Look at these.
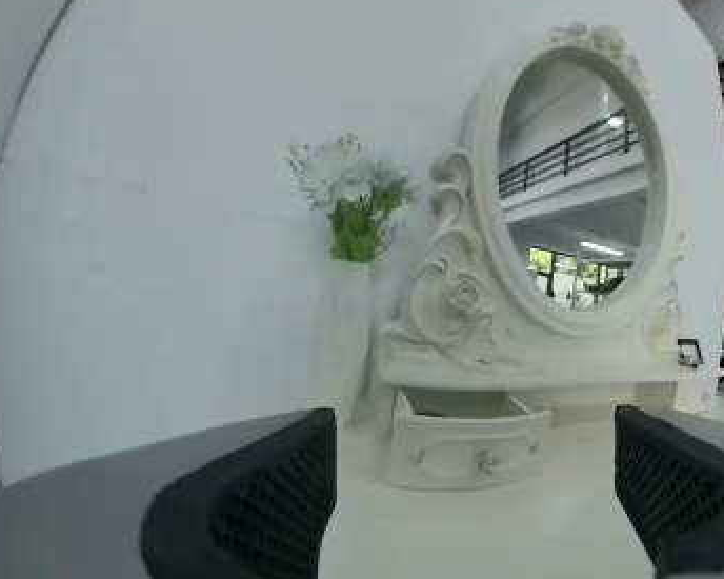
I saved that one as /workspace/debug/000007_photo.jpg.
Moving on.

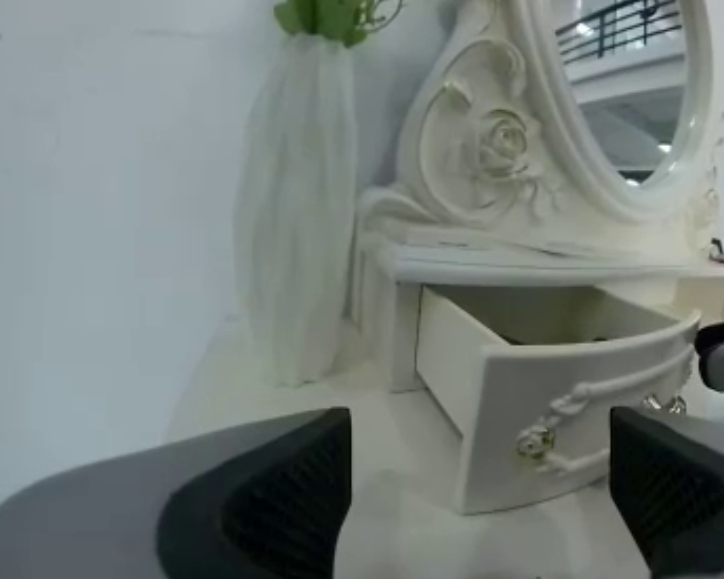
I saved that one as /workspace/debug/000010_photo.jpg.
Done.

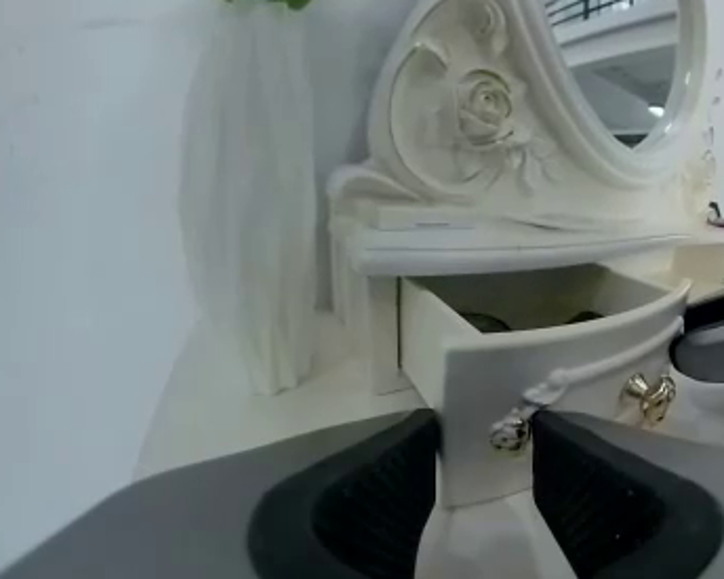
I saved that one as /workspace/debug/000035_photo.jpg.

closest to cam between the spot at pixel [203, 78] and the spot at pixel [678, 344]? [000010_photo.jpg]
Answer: The spot at pixel [678, 344]
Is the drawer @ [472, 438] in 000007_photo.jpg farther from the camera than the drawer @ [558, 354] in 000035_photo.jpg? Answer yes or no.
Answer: Yes
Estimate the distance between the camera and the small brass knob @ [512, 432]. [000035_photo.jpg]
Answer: 9.4 cm
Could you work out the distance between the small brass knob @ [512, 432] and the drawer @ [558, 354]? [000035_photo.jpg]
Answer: 3.1 cm
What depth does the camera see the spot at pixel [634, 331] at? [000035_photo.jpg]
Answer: 9.0 cm
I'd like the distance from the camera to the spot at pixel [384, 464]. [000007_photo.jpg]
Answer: 33.2 cm
